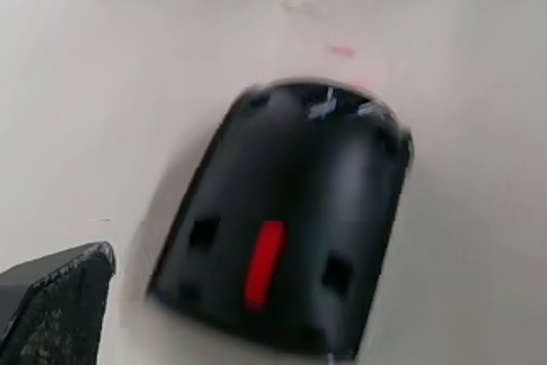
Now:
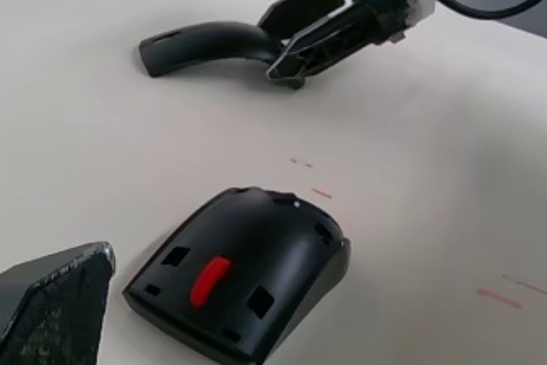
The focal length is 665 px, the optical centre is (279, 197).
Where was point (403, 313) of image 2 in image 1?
[495, 212]
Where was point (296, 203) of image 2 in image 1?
[331, 96]
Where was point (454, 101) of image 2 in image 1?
out of view
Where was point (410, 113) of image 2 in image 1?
out of view
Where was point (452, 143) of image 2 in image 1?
out of view
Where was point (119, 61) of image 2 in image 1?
out of view
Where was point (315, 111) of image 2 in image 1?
out of view
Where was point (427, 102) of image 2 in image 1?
out of view
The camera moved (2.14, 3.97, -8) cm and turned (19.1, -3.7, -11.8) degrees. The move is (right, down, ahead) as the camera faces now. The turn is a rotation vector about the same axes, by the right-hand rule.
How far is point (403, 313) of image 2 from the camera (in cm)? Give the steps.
Match in image 1: (495, 212)
Lens distortion: small
Without the rotation = (495, 212) rotated by (-19.1, 3.7, 11.8) degrees = (530, 501)
Shift in y = 501 − 313 = 188 px
Pixels from centre = 501 − 197 = 304 px
Depth = (focal length × move down − pixels from centre × move ahead) / shift = (665 × 3.97 − 304 × (-8)) / 188 = (2640.05 − (-2432)) / 188 = 5072.05 / 188 = 27.0 cm
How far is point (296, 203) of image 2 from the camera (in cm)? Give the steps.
Match in image 1: (331, 96)
Lens distortion: small
Without the rotation = (331, 96) rotated by (-19.1, 3.7, 11.8) degrees = (372, 336)
Shift in y = 336 − 203 = 133 px
Pixels from centre = 336 − 197 = 139 px
Depth = (focal length × move down − pixels from centre × move ahead) / shift = (665 × 3.97 − 139 × (-8)) / 133 = (2640.05 − (-1112)) / 133 = 3752.05 / 133 = 28.2 cm
